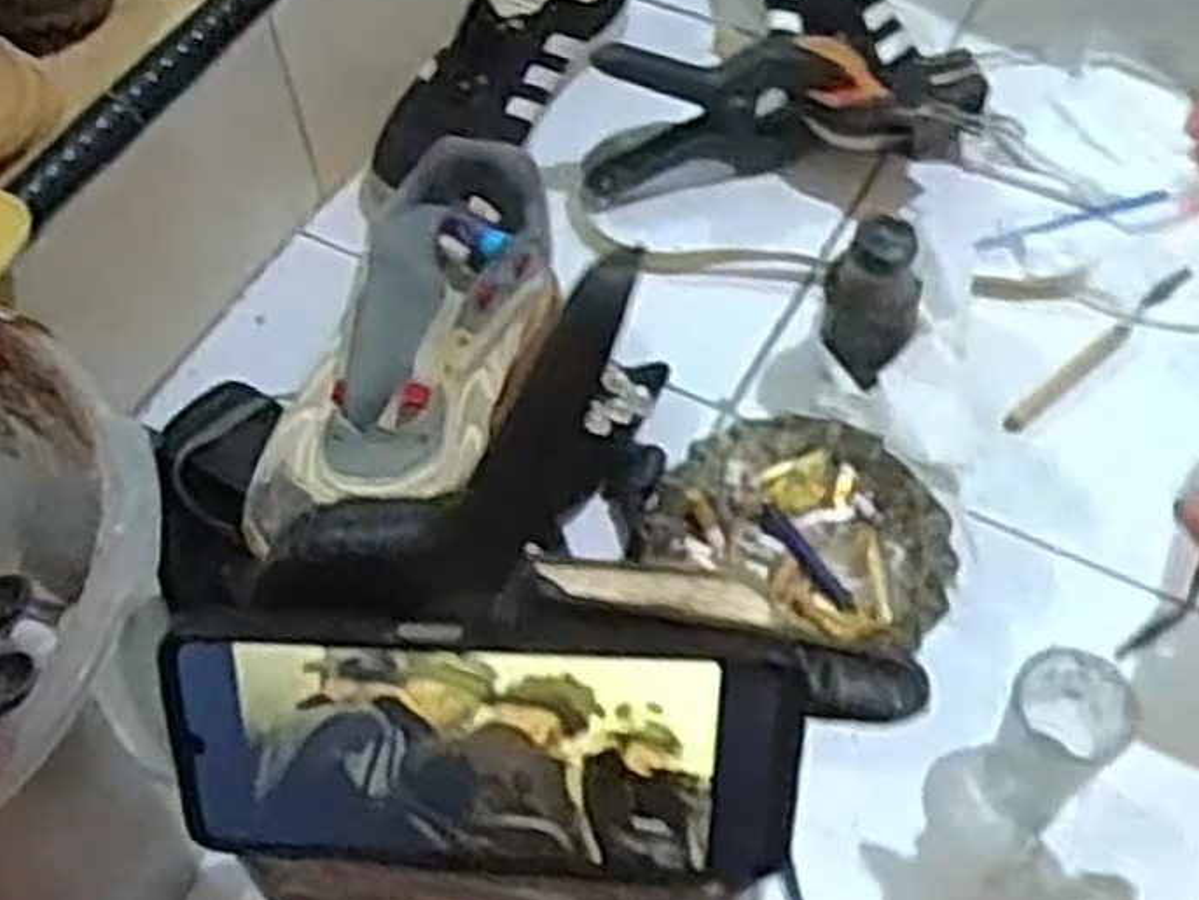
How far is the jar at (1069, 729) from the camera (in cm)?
60.7
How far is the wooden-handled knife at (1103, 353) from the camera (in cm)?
78.2
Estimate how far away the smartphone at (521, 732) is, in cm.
37.3
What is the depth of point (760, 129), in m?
0.807
